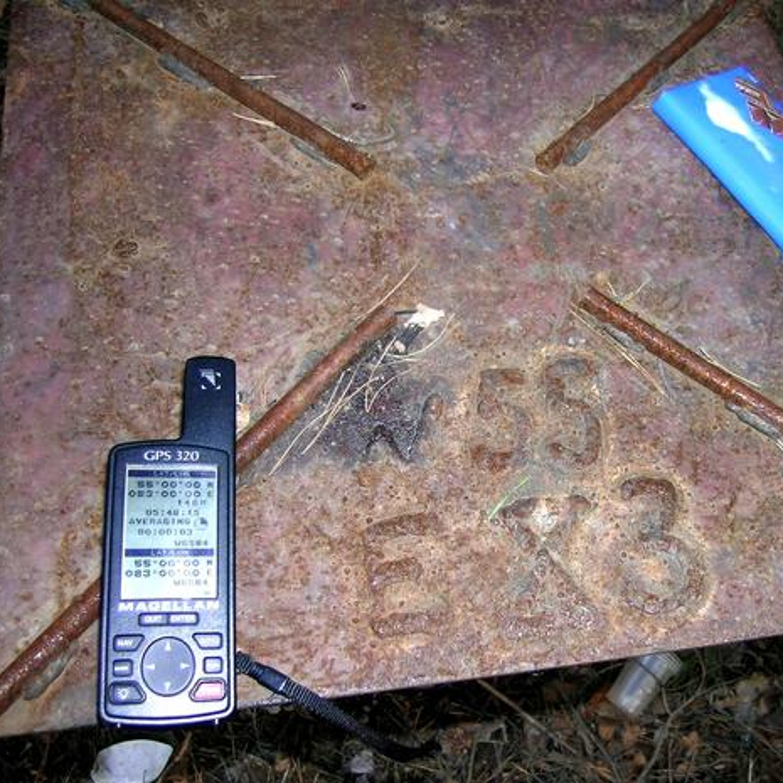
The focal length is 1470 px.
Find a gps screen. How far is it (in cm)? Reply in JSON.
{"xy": [170, 531], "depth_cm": 63.6}
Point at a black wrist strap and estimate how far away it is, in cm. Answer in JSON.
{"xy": [329, 711], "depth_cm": 63.9}
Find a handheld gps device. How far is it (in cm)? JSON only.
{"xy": [172, 566], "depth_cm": 63.1}
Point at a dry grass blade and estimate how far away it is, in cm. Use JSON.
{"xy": [620, 351], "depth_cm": 72.3}
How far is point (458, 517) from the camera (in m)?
0.670
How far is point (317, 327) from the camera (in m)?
0.702
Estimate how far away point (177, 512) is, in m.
0.640
